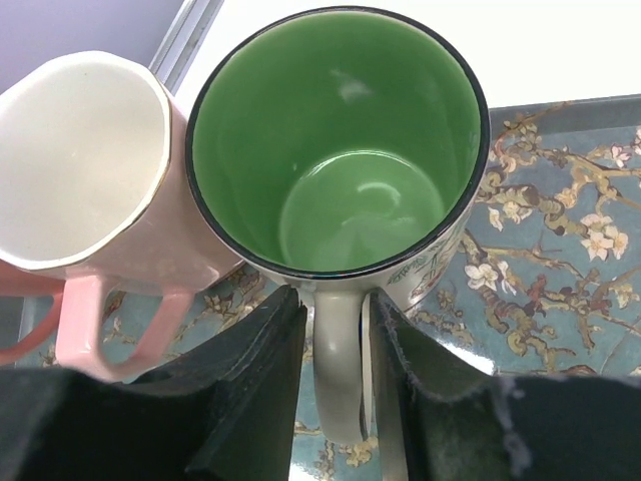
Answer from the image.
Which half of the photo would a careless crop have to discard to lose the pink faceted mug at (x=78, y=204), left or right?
Left.
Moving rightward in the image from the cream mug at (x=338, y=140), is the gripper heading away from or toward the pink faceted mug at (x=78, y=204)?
Away from.
